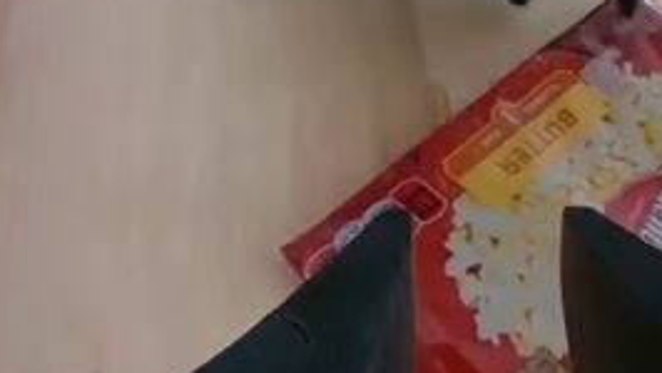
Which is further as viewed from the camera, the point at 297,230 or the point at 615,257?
the point at 297,230

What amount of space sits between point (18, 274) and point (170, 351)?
1.61 inches

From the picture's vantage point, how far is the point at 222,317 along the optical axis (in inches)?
8.10

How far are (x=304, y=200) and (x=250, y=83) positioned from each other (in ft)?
0.136

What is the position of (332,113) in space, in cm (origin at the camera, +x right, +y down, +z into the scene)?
(0.1, -2.2, 24.1)

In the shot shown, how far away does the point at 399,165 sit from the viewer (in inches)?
8.86

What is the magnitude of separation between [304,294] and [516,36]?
0.683 feet

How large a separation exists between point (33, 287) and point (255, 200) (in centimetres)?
5.7

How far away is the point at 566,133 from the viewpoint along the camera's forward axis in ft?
0.783

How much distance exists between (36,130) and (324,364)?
6.96 inches

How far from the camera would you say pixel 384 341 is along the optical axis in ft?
0.242

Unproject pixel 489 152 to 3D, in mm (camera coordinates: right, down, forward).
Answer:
(46, -10, 230)

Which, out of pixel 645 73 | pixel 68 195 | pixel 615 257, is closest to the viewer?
pixel 615 257

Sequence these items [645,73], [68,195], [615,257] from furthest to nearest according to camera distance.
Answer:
[645,73], [68,195], [615,257]

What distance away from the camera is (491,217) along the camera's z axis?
219mm

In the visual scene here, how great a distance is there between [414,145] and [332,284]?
161 mm

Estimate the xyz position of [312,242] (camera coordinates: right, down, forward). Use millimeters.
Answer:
(-4, 14, 212)

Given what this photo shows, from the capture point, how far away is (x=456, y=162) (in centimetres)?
22.6

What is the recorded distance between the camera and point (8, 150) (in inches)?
8.64

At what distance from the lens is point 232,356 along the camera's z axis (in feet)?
0.226

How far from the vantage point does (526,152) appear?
0.761ft

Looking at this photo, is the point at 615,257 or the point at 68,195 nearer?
the point at 615,257
